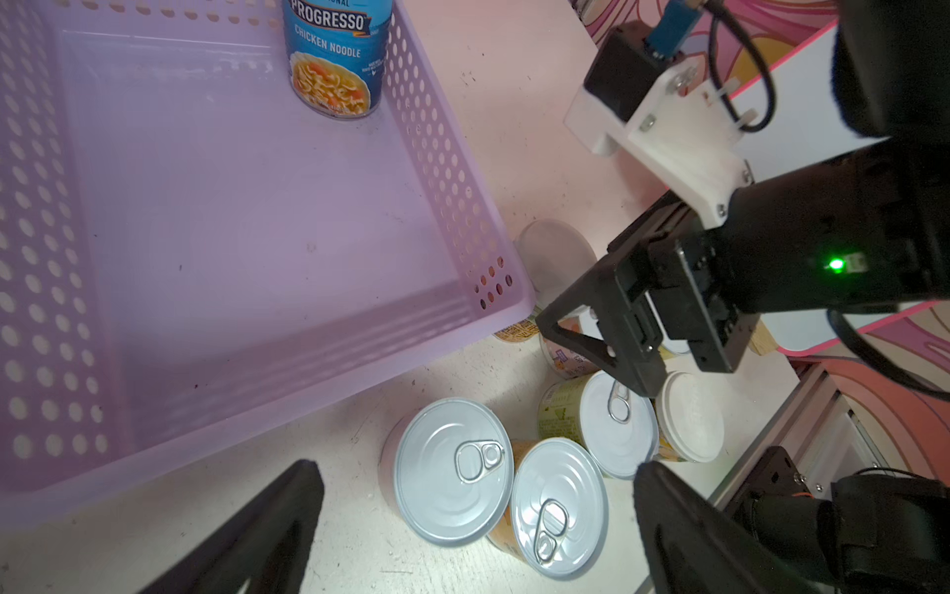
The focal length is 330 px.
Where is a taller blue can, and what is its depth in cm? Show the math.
Position in the image: (334, 31)
Edge pixels: (289, 59), (383, 59)
Apparent size = 383 - 289 = 94 px
True size ≈ 7.8 cm
Distance = focal length * true size / apparent size = 330 * 7.8 / 94 = 27.4 cm
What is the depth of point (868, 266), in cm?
12.5
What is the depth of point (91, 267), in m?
0.209
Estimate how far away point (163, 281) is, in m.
0.221
